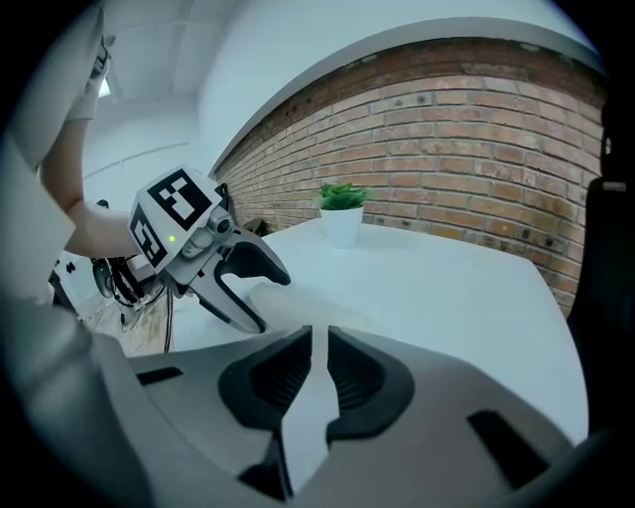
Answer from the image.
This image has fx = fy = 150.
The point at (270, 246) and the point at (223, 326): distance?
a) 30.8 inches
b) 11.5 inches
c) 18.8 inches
b
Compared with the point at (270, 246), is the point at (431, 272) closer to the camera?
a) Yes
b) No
a
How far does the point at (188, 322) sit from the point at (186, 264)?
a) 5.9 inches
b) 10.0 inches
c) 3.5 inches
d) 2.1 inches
a
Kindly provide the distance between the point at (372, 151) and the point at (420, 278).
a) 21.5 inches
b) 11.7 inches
a
